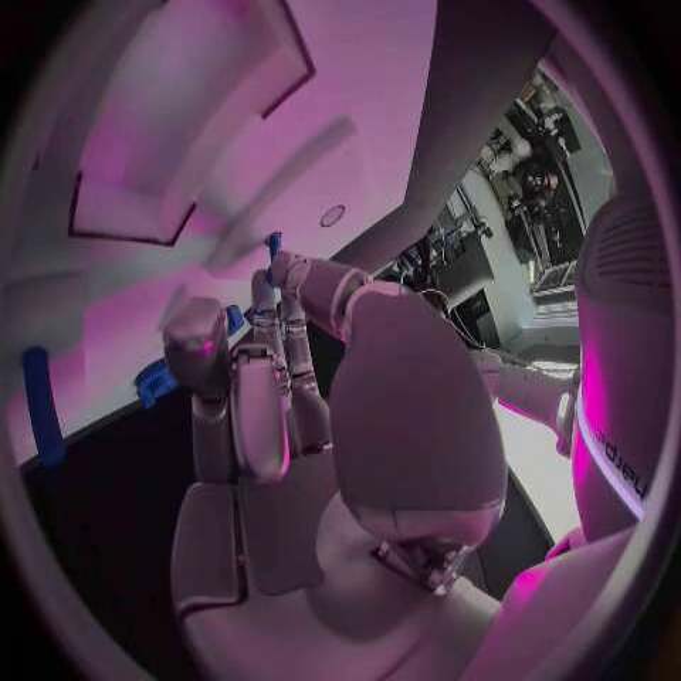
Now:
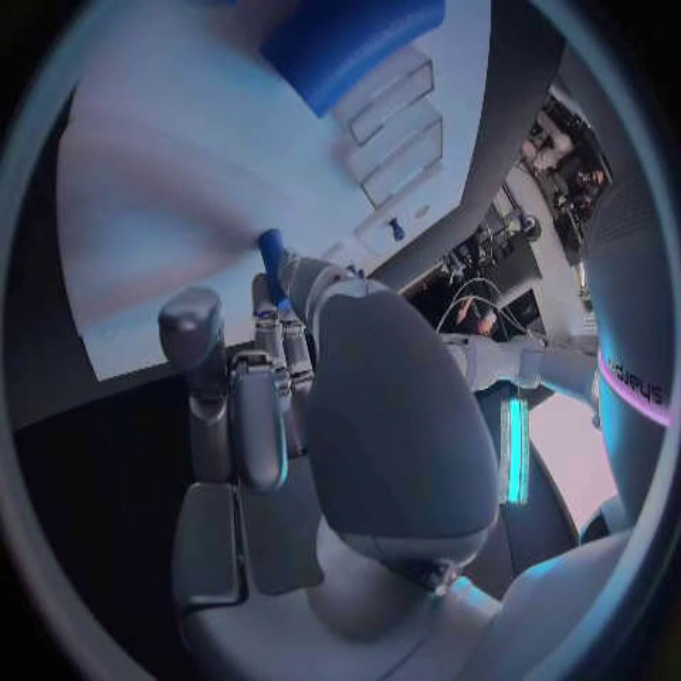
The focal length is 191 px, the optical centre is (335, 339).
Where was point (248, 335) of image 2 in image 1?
[127, 398]
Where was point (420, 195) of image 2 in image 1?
[318, 185]
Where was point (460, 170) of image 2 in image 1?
[399, 145]
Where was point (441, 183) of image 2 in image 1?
[365, 165]
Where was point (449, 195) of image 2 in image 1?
[383, 186]
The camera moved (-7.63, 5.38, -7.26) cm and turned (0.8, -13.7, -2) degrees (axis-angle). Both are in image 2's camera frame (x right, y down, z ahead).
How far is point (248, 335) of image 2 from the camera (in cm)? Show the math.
In image 1: (127, 398)
Lens distortion: too large to triangulate
Depth by eye: about 26.2 cm
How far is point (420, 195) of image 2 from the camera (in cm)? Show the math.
In image 1: (318, 185)
Lens distortion: too large to triangulate
Depth by eye: about 17.3 cm
